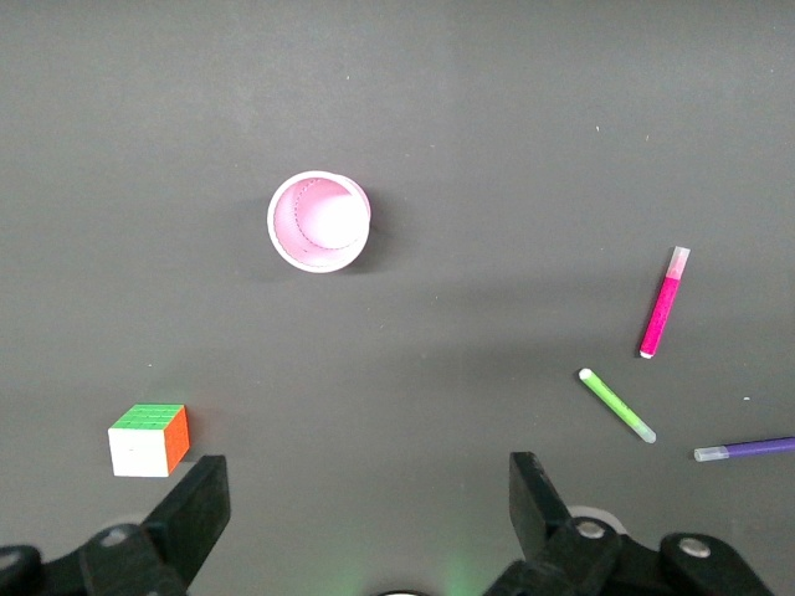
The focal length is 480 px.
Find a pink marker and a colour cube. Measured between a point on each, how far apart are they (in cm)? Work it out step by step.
Pink marker: at (668, 288), depth: about 54.1 cm
Colour cube: at (150, 441), depth: about 53.0 cm
Gap in the image plane: about 60.4 cm
Depth gap = 54.1 - 53.0 = 1.1 cm
Total distance = sqrt(gap in the image plane^2 + depth gap^2) = sqrt(60.4^2 + 1.1^2) = 60.4 cm
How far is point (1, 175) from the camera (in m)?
0.508
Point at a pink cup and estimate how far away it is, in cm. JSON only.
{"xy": [318, 211], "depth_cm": 51.6}
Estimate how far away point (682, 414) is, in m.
0.591
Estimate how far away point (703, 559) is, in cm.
9.2
